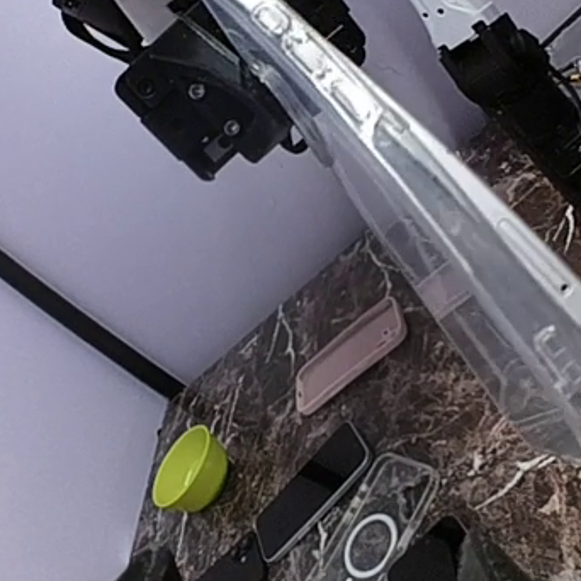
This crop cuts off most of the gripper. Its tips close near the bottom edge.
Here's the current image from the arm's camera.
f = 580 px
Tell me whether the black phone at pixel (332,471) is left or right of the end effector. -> right
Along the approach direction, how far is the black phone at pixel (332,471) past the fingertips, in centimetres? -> 32.9cm
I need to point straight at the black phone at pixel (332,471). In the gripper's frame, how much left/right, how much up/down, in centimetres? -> right 2.0cm, then down 29.3cm
